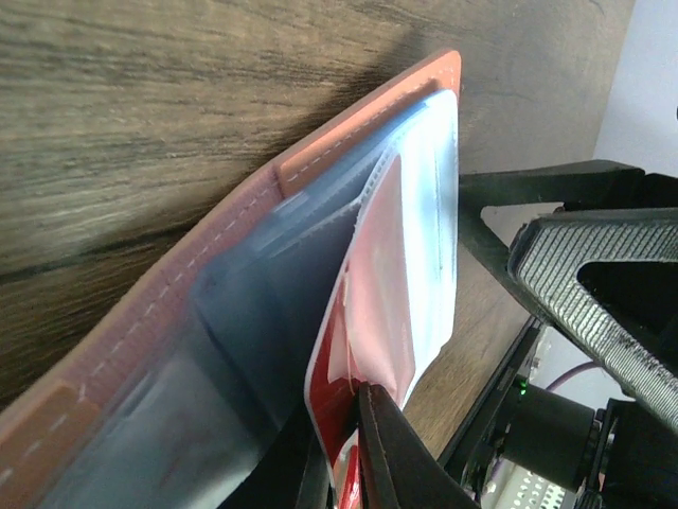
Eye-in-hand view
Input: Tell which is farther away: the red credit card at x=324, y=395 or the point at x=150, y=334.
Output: the red credit card at x=324, y=395
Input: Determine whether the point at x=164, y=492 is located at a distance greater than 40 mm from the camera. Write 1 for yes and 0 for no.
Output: 1
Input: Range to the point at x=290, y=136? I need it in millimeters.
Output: around 74 mm
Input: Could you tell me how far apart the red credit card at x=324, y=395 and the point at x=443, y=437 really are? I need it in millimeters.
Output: around 182 mm
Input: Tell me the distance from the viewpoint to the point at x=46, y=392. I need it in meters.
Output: around 0.050 m
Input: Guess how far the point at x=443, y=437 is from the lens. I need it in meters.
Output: around 0.238 m
